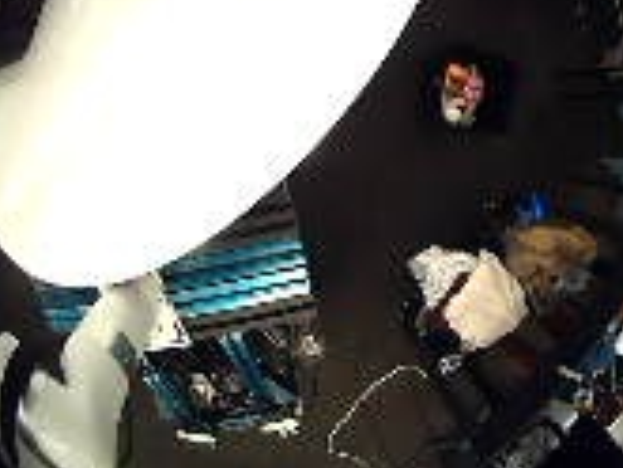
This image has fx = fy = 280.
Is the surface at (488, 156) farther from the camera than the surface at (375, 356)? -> no
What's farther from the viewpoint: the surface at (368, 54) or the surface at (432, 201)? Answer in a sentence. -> Comparing how far the surface at (368, 54) and the surface at (432, 201) are from the camera, the farther is the surface at (432, 201).
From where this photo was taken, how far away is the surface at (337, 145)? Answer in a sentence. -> The range from the camera to the surface at (337, 145) is 106.5 centimeters.
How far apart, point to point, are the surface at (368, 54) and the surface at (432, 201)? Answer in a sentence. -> Measured in 3D, the distance from the surface at (368, 54) to the surface at (432, 201) is 95.8 centimeters.
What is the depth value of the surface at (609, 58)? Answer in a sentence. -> From the lens, the surface at (609, 58) is about 83.8 centimeters away.
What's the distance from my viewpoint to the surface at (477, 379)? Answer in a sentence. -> From where the picture was taken, the surface at (477, 379) is about 105.5 centimeters away.
